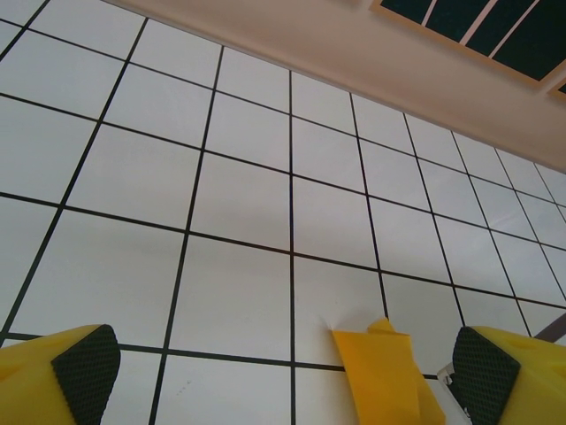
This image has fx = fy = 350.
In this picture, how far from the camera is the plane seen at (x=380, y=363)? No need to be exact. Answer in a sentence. It's 28cm away.
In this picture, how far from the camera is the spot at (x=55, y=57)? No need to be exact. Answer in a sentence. It's 35cm away.
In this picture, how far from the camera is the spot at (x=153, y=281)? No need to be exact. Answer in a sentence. It's 27cm away.
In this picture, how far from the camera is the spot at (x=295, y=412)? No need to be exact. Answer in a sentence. It's 26cm away.
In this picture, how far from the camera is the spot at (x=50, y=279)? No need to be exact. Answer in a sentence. It's 25cm away.
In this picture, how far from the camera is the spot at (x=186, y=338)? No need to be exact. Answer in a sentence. It's 26cm away.
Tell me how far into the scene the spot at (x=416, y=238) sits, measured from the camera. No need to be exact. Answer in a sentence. I'd estimate 42cm.
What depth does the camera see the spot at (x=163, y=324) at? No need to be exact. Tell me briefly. Maybe 26cm.
